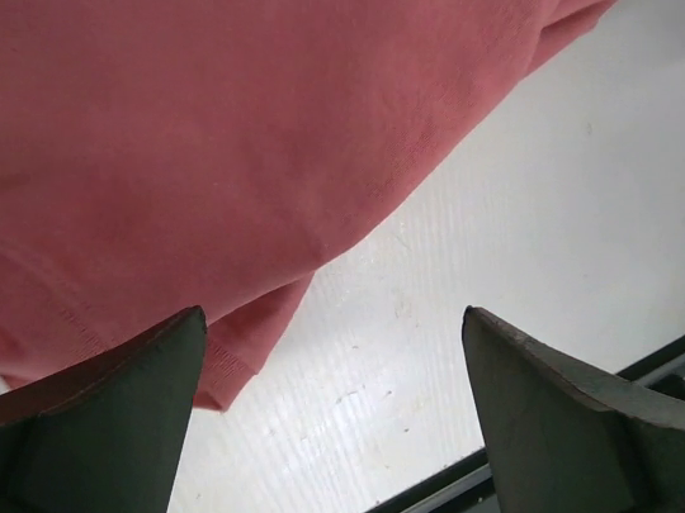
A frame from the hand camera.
> I wonder if the point at (154, 194) is further away from the camera than the point at (263, 380). Format: JSON
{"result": false}
> From the camera, how far is the point at (34, 145) (cm)? Format: JSON
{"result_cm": 15.8}
> Farther one, the point at (294, 392) or the point at (675, 58)? Format: JSON
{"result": "point at (675, 58)"}
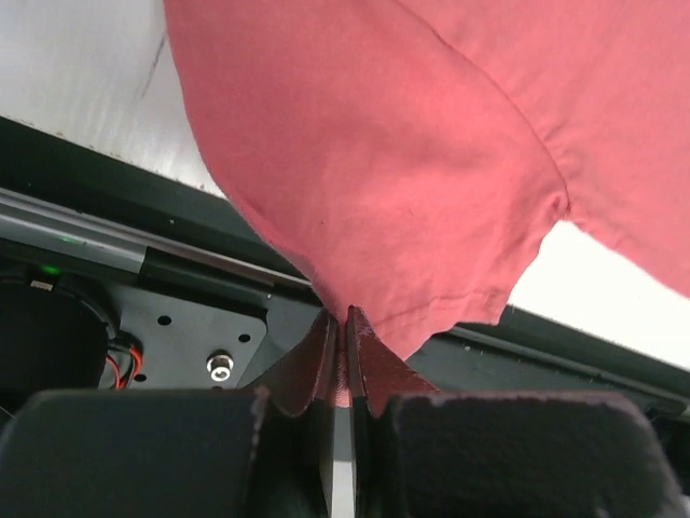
> I wonder if the point at (616, 283) is further away from the camera than the point at (542, 109). Format: JSON
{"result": true}
> From the camera, how far is the point at (387, 266) (cm)? Format: JSON
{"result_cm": 20.5}
